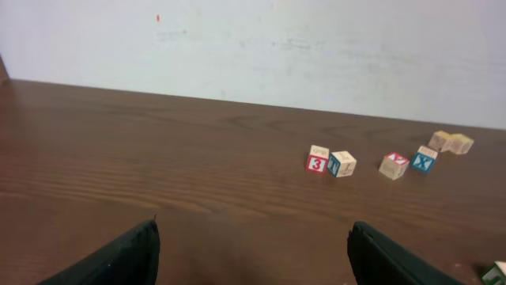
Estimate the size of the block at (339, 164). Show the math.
Physical size ~ 4.0 cm
Endpoints: (328, 164), (355, 164)
Size in the image = 355 - 328 = 27 px
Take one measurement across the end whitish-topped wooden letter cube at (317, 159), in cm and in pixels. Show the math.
Physical size ~ 3.9 cm
Endpoints: (315, 171), (321, 147)
Size in the image = sqrt((321 - 315)**2 + (171 - 147)**2) = 25 px
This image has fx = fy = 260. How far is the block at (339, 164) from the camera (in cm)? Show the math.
Depth = focal length * physical size / size in the image = 260 * 4.0 / 27 = 38.5 cm
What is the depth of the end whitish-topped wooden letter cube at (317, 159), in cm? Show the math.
Depth = focal length * physical size / size in the image = 260 * 3.9 / 25 = 40.6 cm
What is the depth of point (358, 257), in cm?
8.7
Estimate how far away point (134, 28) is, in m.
0.516
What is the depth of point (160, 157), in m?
0.401
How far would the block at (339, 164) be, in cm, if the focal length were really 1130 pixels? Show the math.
Depth = focal length * physical size / size in the image = 1130 * 4.0 / 27 = 167.4 cm
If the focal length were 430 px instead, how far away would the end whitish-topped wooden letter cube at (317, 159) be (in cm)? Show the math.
Depth = focal length * physical size / size in the image = 430 * 3.9 / 25 = 67.1 cm
